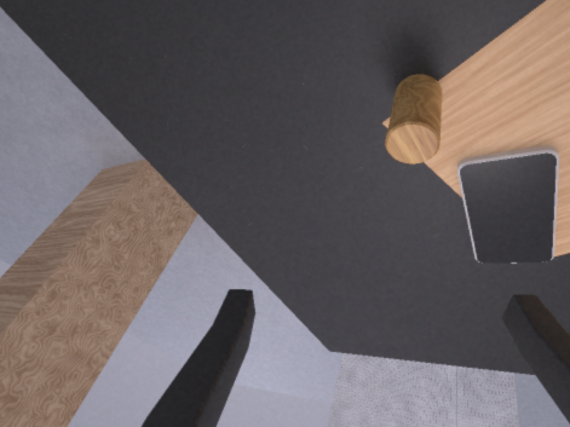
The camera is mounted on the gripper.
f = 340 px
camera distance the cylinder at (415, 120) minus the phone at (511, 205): -0.086 m
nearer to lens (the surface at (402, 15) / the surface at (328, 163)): The surface at (402, 15)
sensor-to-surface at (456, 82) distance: 0.236 m
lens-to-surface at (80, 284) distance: 1.307 m
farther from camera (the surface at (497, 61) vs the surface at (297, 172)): The surface at (297, 172)
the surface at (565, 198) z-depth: 0.277 m
